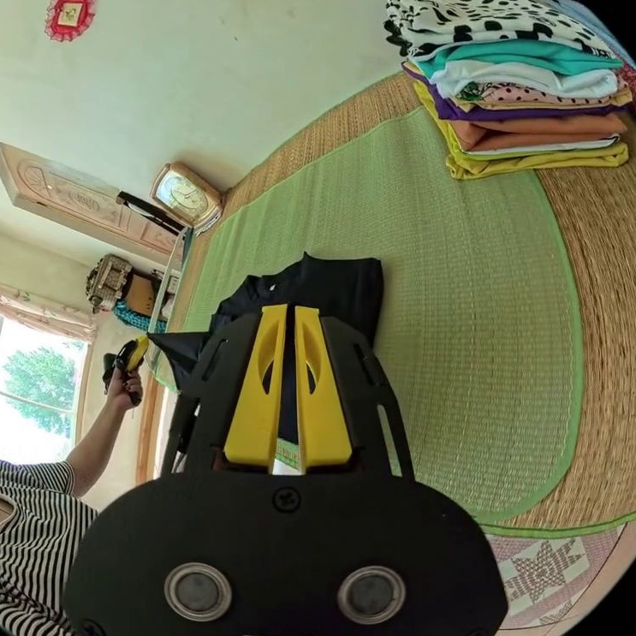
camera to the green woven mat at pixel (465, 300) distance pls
0.319 m

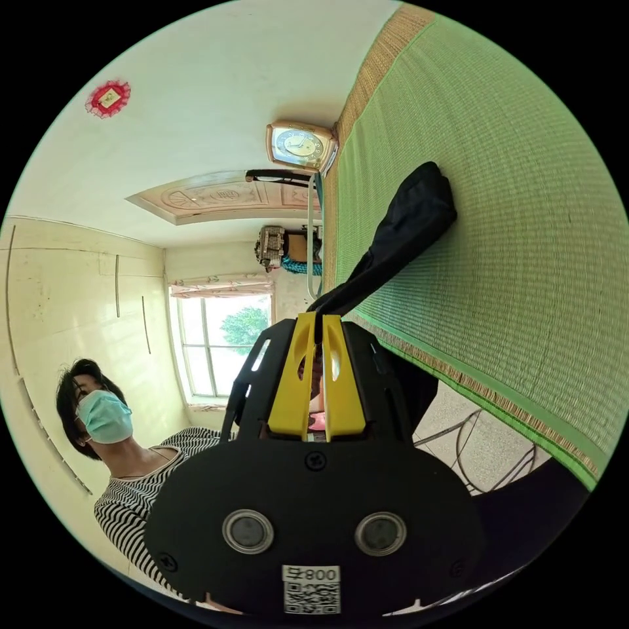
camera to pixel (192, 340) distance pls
3.623 m

